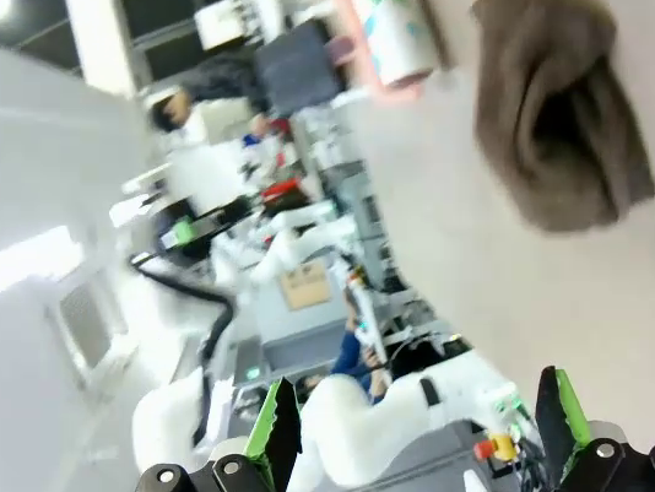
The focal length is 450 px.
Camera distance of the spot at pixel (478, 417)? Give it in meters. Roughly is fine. 0.74 meters, roughly.
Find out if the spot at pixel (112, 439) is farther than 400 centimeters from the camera nope
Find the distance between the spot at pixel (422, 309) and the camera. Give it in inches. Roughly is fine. Close to 95 inches.
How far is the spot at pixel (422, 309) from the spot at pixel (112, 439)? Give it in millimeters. The distance is about 2111 millimeters.
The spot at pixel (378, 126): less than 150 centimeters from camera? yep
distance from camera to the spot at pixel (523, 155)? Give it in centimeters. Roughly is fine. Estimated at 21 centimeters.
